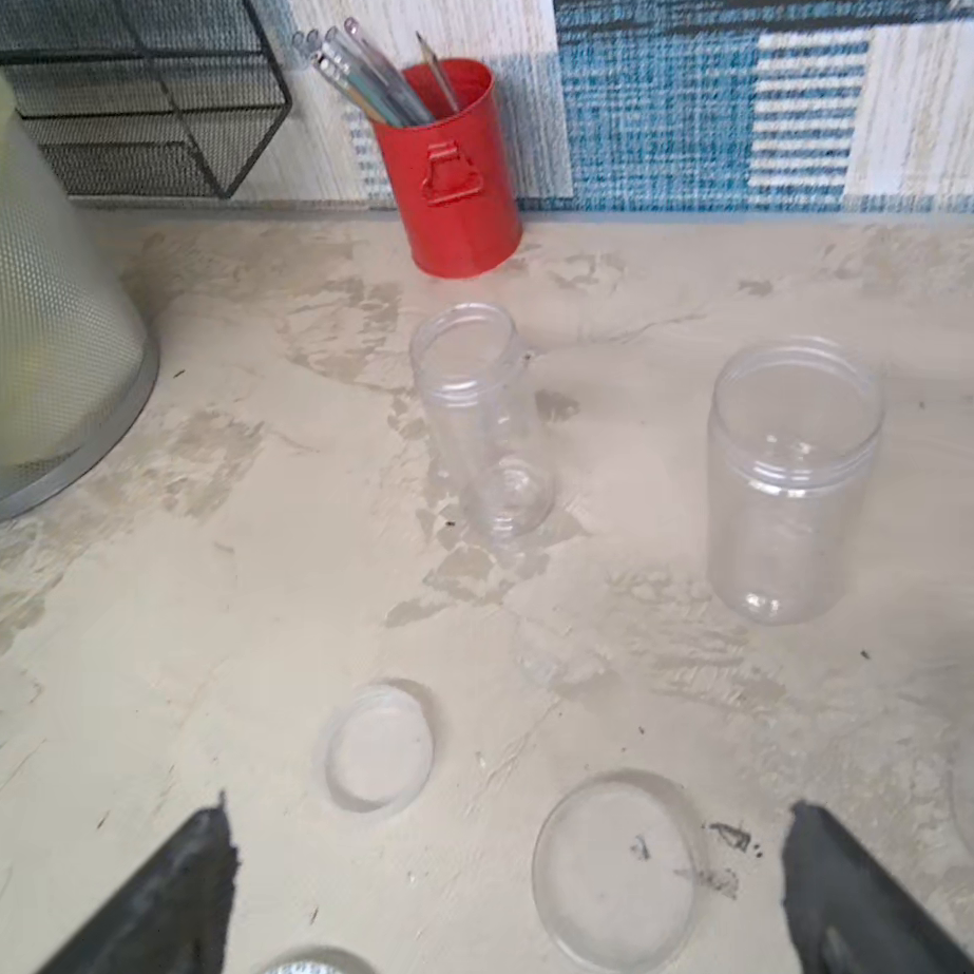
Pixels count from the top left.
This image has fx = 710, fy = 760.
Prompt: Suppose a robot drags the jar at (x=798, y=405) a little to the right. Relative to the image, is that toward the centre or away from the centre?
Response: away from the centre

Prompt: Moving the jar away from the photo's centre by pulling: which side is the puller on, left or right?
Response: right

